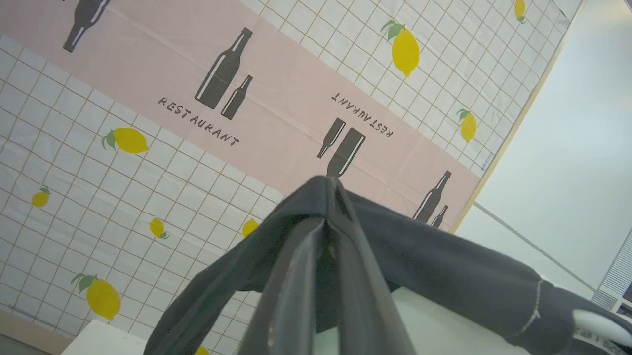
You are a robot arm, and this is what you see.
[request] Which of these is closer to the viewer: the spot at (144, 24) or the spot at (420, 17)? Format: JSON
[reply] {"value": "spot at (144, 24)"}
[request] Quick check: how far is the spot at (140, 334) from the spot at (420, 17)? Measure in cm. Format: JSON
[reply] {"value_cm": 104.4}
[request] How far off is the spot at (208, 58) from whoever took this picture? Measure in cm. Format: JSON
[reply] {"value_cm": 52.2}
[request] Please report the distance between the lens and the spot at (417, 116). Measure in cm. Format: JSON
[reply] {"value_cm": 60.8}
[request] Please compute the straight-line distance between the spot at (144, 24) and the spot at (208, 58). Measure in cm. Format: JSON
[reply] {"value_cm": 14.3}
